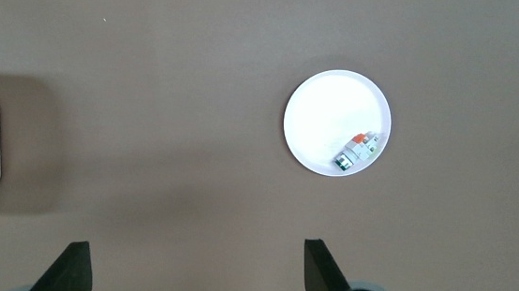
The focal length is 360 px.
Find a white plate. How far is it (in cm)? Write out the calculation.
Location: (336, 105)
Edges: (284, 123), (391, 123)
Span in pixels = 391 - 284 = 107 px
True span: about 18.4 cm
Depth = focal length * true span / span in pixels = 360 * 18.4 / 107 = 61.9 cm
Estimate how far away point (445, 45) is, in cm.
62.6
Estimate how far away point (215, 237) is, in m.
0.66
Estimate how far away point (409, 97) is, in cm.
63.4
